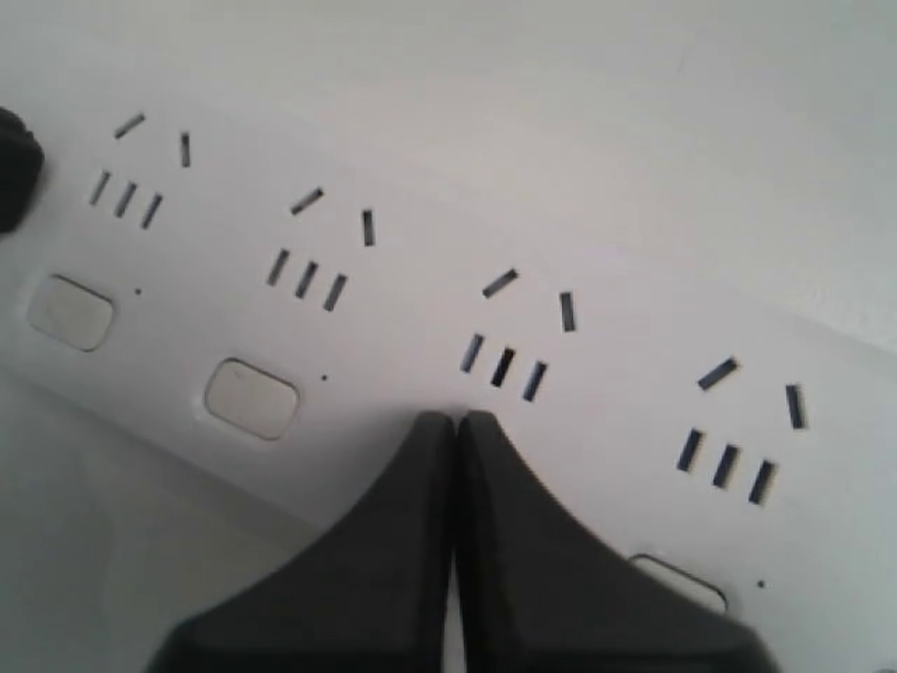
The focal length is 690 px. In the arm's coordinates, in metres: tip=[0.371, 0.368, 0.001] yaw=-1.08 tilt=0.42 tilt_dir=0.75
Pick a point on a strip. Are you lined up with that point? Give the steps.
Strip: at (473, 354)
Going straight down, the gripper lands at: (457, 496)
Offset right in the image ~ 0.002 m
Offset up in the image ~ 0.025 m
Image right, in the arm's axes = (cos(yaw), sin(yaw)) = (cos(-1.08), sin(-1.08)) = (0.471, -0.882)
Image up, in the arm's axes = (-sin(yaw), cos(yaw)) = (0.882, 0.471)
Move = offset right * image right + offset up * image up = 0.002 * (0.471, -0.882) + 0.025 * (0.882, 0.471) = (0.023, 0.010) m
Target = tip + move = (0.371, 0.368) + (0.023, 0.010) = (0.394, 0.378) m
Distance to move = sqrt(0.023**2 + 0.010**2) = 0.025 m
Lined up (within 0.02 m)? 0.025 >= 0.02, so no
